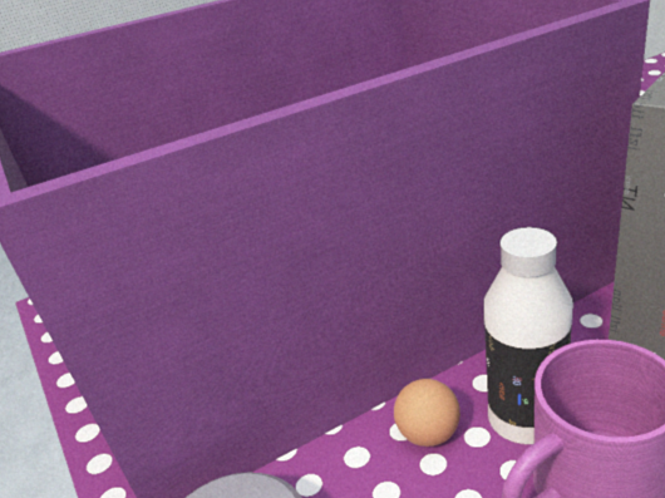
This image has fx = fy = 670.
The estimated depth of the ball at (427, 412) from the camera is 0.40 m.
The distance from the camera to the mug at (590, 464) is 0.32 m.
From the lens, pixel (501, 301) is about 0.37 m away.
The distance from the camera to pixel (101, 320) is 0.34 m.
